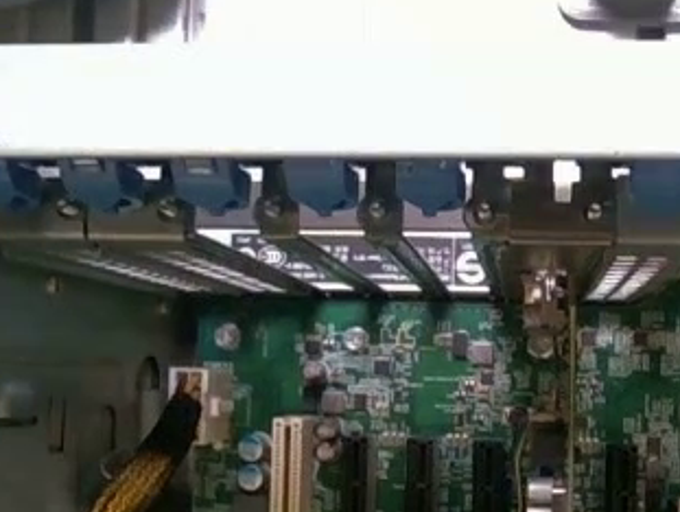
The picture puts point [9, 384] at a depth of 20 cm.
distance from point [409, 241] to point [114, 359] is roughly 11 cm
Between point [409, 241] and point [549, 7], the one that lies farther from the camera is point [549, 7].
